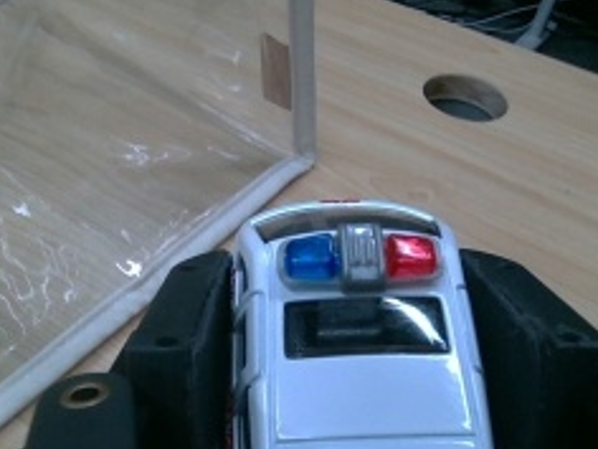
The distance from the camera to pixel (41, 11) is 34.9 cm.
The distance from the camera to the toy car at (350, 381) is 7.4 cm.
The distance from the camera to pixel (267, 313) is 8.1 cm.
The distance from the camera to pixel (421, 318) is 8.1 cm.
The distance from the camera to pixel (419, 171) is 27.1 cm.
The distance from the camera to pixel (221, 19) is 36.2 cm.
